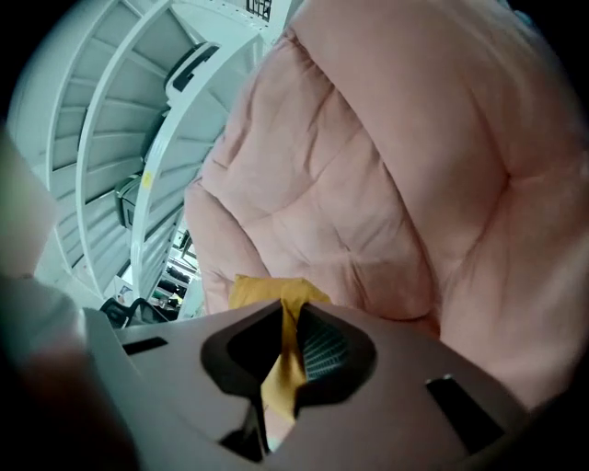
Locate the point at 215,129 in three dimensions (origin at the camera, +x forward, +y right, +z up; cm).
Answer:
(60.1, -44.2, 57.6)

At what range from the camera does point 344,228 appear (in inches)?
8.54

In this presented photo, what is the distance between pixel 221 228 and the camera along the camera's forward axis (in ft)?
1.111

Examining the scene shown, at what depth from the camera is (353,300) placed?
0.234 meters

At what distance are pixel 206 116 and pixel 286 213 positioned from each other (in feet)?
2.018

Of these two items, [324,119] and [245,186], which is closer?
[324,119]

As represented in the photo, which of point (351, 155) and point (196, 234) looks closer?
point (351, 155)

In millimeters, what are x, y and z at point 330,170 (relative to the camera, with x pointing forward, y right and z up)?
(186, 51, 90)

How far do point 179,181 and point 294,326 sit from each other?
928 mm

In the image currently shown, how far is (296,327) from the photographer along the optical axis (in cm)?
9.9

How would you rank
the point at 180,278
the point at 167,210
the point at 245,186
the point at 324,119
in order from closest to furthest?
the point at 324,119 → the point at 245,186 → the point at 167,210 → the point at 180,278

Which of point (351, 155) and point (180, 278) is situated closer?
point (351, 155)

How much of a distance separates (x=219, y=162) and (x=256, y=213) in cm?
13.5

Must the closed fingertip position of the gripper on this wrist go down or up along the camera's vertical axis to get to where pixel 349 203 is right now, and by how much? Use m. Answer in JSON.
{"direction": "up", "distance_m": 0.095}

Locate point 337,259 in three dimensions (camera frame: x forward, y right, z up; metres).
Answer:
(0.254, 0.079, -0.051)

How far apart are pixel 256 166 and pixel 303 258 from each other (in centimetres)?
20.6

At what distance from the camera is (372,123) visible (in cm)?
11.9

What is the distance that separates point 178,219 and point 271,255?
3.437ft

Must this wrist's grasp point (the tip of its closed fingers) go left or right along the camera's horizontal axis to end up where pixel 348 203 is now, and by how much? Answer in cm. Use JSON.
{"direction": "right", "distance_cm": 8.3}

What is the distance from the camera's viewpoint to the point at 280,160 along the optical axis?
201mm

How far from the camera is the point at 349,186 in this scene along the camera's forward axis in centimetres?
17.9

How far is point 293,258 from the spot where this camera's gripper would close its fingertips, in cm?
20.1

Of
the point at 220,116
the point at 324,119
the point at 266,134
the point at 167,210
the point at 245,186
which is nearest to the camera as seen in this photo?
the point at 324,119

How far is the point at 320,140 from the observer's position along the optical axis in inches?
6.57

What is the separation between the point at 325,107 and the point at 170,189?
844 millimetres

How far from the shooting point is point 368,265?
8.26 inches

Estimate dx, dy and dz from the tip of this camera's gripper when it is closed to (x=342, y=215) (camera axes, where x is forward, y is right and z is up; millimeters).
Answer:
(100, 80, 80)
